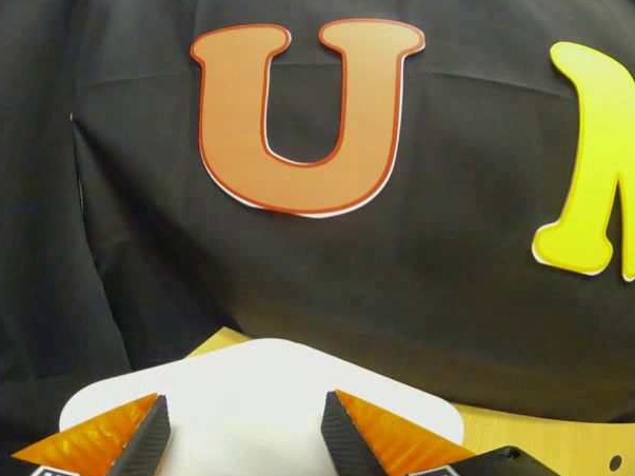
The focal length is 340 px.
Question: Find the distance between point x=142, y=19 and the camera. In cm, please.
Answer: 37.5 centimeters.

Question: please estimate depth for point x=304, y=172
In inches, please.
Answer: 14.8 inches.

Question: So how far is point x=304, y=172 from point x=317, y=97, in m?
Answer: 0.099 meters.

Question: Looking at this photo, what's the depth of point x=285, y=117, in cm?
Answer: 36.5 centimeters.

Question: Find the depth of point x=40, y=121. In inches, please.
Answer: 16.2 inches.

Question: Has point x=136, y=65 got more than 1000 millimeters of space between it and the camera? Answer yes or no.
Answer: No.

